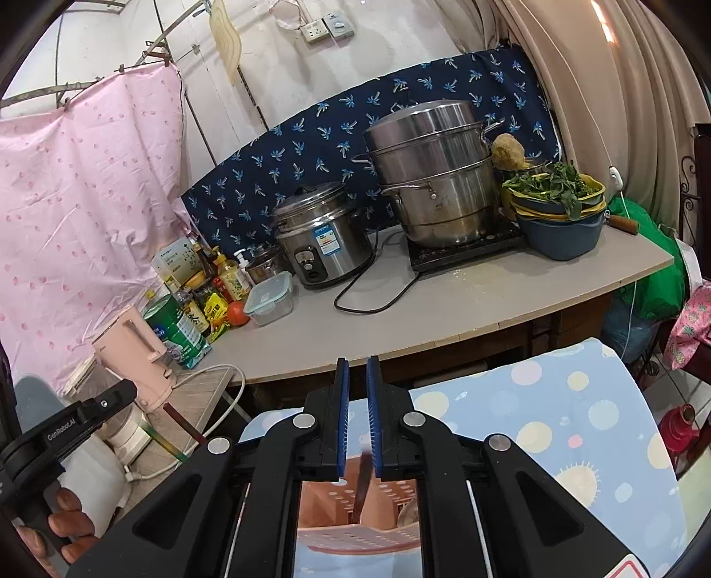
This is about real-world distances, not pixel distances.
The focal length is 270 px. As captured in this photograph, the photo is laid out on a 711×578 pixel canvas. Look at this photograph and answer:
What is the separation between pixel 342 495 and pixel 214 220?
1.126 metres

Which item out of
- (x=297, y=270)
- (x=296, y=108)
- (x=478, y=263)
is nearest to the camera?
(x=478, y=263)

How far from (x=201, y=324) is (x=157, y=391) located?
12.97 inches

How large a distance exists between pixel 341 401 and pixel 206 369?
647mm

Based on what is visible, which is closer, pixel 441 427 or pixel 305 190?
pixel 441 427

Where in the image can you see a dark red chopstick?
(362, 480)

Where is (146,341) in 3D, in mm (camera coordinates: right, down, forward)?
(-538, 108, 546)

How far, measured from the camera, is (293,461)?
0.061 m

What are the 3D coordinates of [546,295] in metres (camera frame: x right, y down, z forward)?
(0.342, -0.006, 0.414)

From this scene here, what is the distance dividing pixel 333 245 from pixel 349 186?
0.315m

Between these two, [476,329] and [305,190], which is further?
[305,190]

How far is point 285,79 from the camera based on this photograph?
0.781m

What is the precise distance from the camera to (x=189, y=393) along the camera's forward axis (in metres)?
0.541

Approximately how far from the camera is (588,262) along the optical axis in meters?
0.420

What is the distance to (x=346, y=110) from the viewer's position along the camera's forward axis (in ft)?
2.452

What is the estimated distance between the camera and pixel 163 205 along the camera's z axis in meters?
0.846

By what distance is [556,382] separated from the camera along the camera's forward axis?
30.2 cm

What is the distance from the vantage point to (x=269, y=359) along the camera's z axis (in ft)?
1.946
